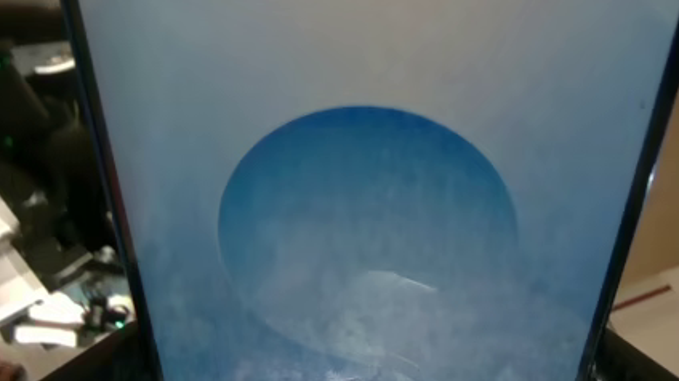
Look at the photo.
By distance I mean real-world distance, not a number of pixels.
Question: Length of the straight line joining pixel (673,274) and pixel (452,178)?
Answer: I'd say 2984 mm.

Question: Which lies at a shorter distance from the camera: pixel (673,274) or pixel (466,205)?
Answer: Pixel (466,205) is closest.

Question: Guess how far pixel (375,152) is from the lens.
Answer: About 70 mm.

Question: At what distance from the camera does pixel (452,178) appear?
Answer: Depth: 70 mm.

